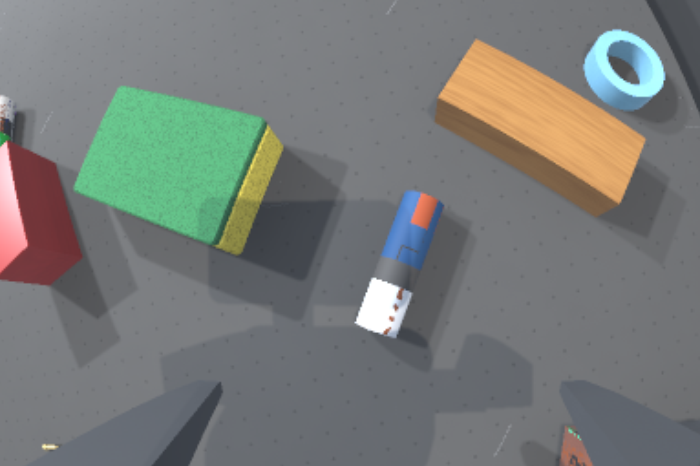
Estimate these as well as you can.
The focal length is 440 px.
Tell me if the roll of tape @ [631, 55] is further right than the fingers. Yes.
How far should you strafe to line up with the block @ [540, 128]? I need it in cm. 7.3 centimetres right, roughly.
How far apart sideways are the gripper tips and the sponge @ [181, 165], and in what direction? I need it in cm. That's 10.4 centimetres left.
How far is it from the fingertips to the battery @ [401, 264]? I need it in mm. My estimate: 99 millimetres.
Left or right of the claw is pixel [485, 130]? right
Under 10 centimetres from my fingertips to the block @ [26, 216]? No.
